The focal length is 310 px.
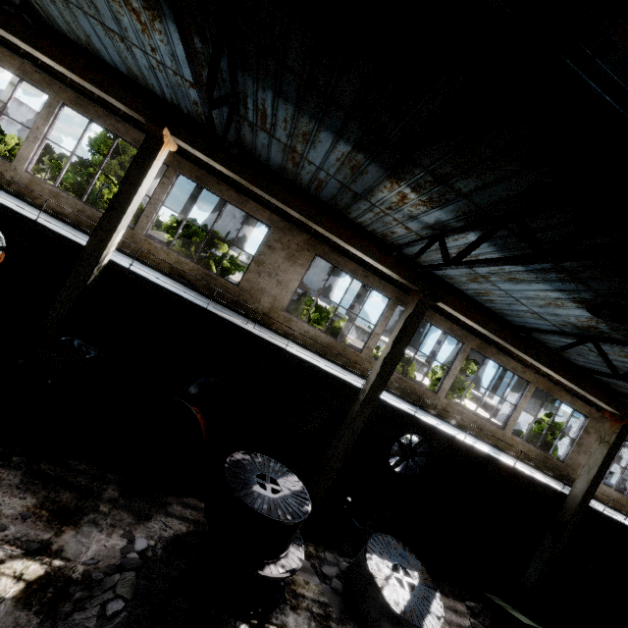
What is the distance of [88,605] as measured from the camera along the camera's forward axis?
461 cm

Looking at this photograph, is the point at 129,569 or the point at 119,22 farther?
the point at 119,22

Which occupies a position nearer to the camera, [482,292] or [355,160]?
[355,160]

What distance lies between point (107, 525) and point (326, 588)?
5033 mm

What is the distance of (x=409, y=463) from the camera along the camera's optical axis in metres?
14.3

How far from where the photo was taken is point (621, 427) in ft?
39.8

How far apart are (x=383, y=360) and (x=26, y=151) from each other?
13590 millimetres

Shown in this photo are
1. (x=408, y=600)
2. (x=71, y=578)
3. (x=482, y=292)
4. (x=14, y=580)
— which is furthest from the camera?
(x=482, y=292)

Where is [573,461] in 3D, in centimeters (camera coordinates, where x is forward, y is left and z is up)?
(1580, -1306, -743)

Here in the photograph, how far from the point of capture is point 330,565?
8.09 m

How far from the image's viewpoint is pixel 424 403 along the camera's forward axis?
45.8 ft

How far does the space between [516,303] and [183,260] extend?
12595 mm

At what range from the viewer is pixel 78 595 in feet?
15.6

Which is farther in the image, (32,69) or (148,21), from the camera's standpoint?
(32,69)

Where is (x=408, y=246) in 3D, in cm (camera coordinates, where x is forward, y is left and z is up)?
(1170, -353, 250)

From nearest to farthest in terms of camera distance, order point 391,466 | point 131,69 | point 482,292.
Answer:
1. point 131,69
2. point 482,292
3. point 391,466

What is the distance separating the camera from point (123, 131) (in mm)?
10789

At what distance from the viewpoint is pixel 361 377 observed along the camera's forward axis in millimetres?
13273

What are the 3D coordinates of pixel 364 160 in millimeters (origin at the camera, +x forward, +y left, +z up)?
(8156, -1313, 3989)

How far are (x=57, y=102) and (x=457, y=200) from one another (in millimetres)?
12982

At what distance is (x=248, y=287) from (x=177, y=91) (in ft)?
21.8

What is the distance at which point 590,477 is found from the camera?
12227 mm

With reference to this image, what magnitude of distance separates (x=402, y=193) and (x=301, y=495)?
8.08m
